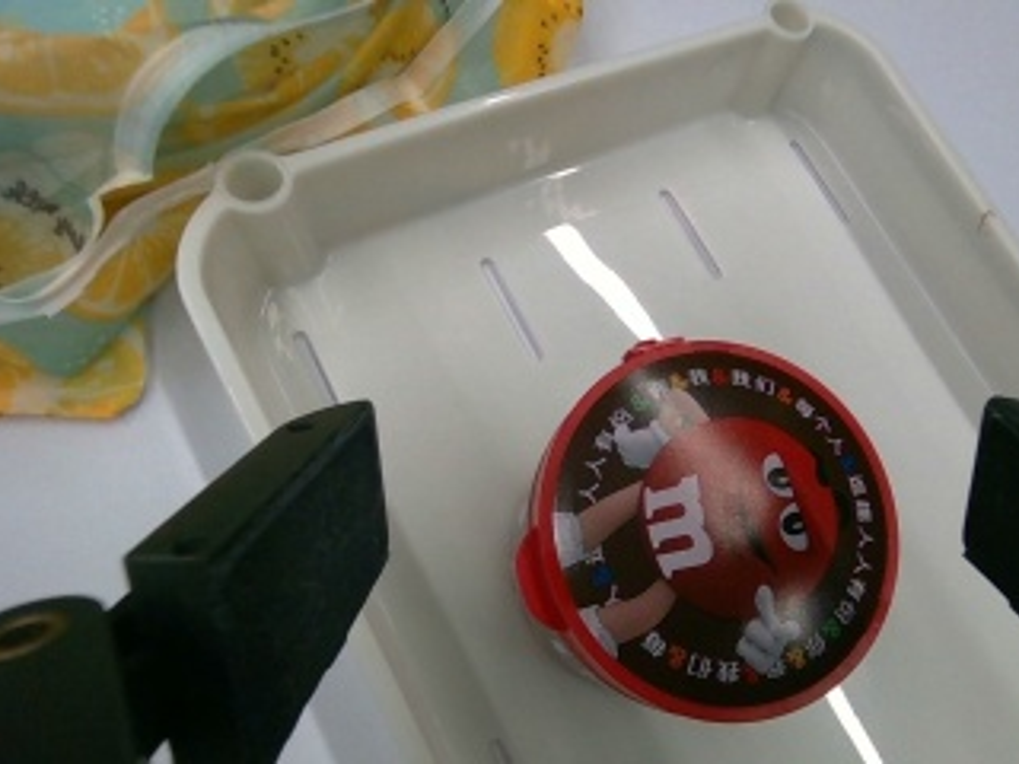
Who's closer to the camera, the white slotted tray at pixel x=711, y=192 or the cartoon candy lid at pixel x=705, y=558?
the cartoon candy lid
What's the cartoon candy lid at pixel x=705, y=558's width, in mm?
about 65 millimetres
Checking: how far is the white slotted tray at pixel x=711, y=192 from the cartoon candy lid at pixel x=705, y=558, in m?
about 0.152 metres
